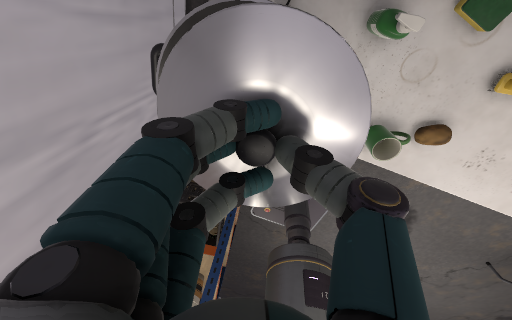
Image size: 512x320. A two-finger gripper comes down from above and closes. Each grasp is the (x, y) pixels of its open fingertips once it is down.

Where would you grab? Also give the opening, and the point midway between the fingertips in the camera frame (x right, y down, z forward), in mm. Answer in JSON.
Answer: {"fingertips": [[394, 33], [411, 7]], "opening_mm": 44, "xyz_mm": [285, -269, 390]}

